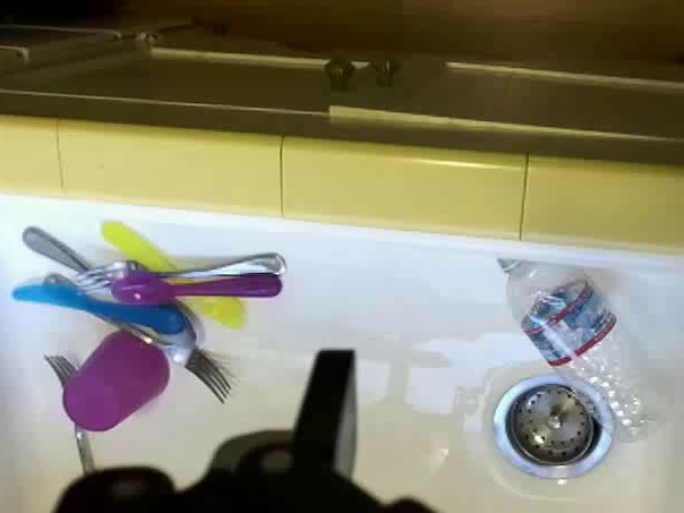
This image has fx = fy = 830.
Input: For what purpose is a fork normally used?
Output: A fork is normally used for picking up and eating food.
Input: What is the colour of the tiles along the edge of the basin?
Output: Pale yellow
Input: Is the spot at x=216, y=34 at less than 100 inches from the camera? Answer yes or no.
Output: Yes
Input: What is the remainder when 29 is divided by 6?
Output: The remainder when 29 is divided by 6 is 5.
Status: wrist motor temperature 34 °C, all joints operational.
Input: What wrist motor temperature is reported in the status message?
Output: The reported wrist motor temperature is 34 °C.
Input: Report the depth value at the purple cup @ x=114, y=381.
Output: 30.2 inches
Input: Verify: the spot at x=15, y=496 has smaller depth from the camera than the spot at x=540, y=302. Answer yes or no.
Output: No
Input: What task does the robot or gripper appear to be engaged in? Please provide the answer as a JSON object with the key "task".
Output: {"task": "clearing items out of a sink"}
